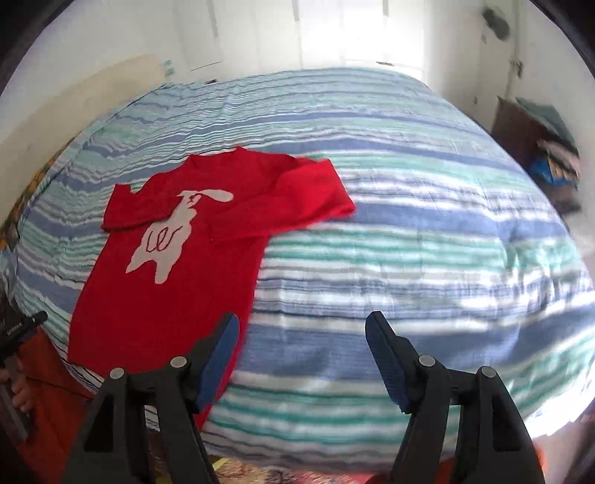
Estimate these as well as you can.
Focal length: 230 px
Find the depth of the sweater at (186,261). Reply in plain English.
Approximately 11.3 inches.

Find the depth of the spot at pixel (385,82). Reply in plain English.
Approximately 34.0 inches.

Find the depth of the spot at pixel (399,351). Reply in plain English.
Approximately 3.1 inches.

